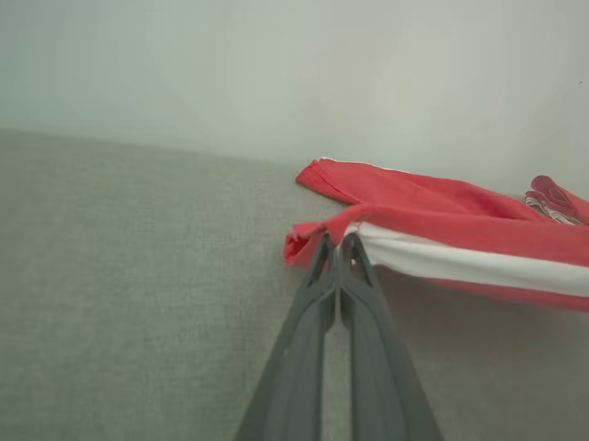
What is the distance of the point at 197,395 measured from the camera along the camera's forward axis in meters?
0.154

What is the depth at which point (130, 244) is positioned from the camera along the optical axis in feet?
0.750

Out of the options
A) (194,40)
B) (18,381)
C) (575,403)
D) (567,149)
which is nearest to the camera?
(18,381)

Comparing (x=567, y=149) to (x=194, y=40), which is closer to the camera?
(x=194, y=40)

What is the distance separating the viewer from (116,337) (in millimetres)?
171

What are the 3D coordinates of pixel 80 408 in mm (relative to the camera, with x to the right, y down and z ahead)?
(-100, 88, 141)

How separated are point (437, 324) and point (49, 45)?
52.6cm

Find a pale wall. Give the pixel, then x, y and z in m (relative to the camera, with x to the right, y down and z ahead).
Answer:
(333, 74), at (0.060, -0.225, 0.459)

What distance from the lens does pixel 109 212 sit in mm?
253

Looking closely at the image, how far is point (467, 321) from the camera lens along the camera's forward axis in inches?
9.52

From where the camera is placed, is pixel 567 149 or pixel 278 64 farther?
pixel 567 149

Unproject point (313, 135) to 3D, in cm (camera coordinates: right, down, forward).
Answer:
(3.3, -14.4, 51.1)

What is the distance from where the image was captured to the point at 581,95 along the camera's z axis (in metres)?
0.545

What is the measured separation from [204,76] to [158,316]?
0.358 metres

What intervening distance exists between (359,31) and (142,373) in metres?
0.481

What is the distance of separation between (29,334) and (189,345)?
0.081 meters

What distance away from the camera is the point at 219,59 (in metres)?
0.423

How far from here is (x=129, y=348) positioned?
16.7cm

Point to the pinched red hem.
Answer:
(309,235)
